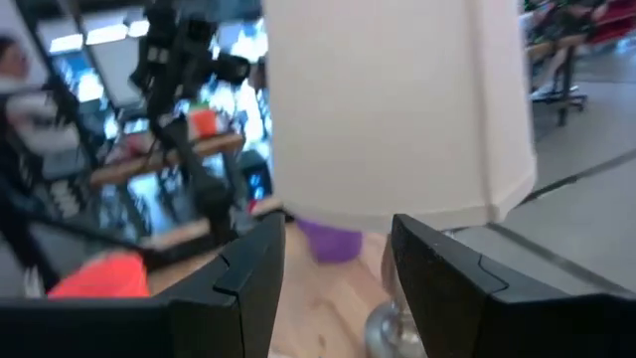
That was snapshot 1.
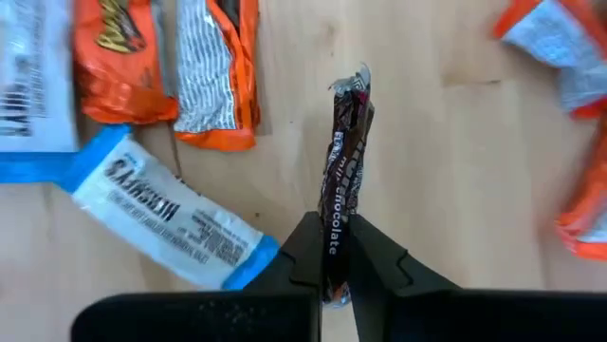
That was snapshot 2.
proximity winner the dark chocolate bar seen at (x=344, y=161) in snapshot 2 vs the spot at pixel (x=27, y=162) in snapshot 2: The dark chocolate bar seen at (x=344, y=161) in snapshot 2.
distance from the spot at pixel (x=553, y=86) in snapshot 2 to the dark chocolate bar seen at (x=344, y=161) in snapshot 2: 15 cm.
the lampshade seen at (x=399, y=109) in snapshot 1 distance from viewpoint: 21 cm.
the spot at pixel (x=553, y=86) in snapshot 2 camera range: 16 cm.
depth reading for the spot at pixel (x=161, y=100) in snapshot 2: 13 cm.
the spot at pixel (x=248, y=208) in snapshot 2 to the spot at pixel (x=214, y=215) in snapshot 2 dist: 2 cm.
